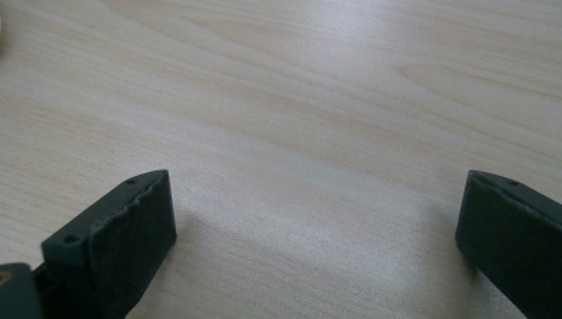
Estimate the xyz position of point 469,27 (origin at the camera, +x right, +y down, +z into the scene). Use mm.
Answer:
(92, -64, 148)

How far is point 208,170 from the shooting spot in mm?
115

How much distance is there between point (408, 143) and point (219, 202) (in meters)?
0.074

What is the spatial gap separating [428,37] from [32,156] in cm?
17.6

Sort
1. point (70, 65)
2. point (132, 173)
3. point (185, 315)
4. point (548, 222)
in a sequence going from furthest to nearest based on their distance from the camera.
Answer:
point (70, 65)
point (132, 173)
point (185, 315)
point (548, 222)

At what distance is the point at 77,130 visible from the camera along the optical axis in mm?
124

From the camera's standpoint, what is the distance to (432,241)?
0.333 feet

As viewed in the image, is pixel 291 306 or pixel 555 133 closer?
pixel 291 306

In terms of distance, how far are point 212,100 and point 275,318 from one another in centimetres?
8.5

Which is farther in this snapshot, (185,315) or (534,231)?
(185,315)

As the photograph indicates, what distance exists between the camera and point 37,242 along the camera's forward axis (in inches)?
4.08

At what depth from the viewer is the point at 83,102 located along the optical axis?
13.0 centimetres

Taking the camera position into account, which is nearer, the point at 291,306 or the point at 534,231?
the point at 534,231

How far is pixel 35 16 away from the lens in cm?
15.6

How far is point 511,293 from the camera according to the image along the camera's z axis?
0.228 ft

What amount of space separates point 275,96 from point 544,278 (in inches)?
4.01

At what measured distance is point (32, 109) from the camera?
12.9cm

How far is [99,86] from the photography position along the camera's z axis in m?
0.134

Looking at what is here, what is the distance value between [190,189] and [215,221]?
15mm

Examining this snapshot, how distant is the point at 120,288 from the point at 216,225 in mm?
44

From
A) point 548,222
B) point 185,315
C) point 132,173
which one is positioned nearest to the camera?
point 548,222

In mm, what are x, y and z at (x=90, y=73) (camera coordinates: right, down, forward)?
(-84, -38, 138)

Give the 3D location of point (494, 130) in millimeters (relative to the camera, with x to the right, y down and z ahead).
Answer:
(85, -11, 121)
